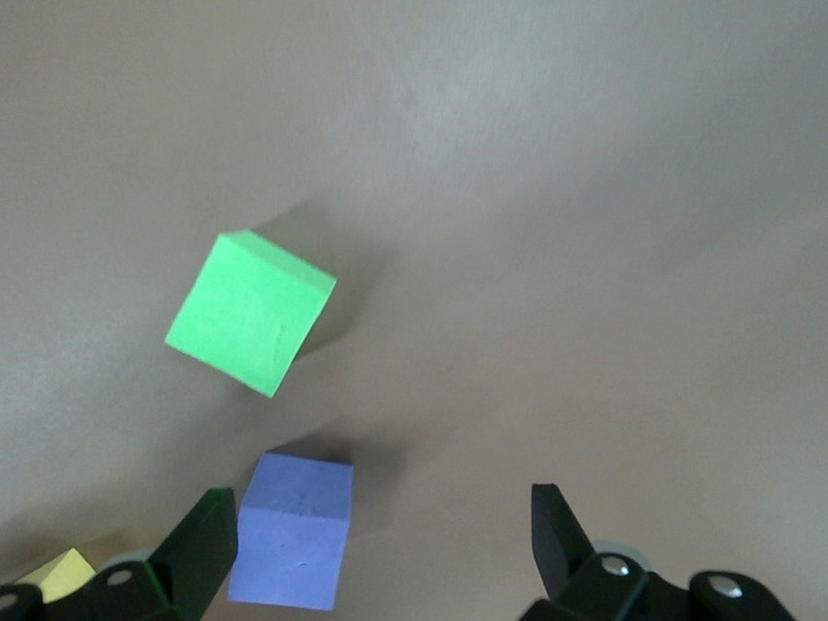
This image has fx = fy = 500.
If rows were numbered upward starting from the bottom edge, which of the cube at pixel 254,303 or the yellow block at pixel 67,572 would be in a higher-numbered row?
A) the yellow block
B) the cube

B

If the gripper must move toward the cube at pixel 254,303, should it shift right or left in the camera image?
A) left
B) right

A

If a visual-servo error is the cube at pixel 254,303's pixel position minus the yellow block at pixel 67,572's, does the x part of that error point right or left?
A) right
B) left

A

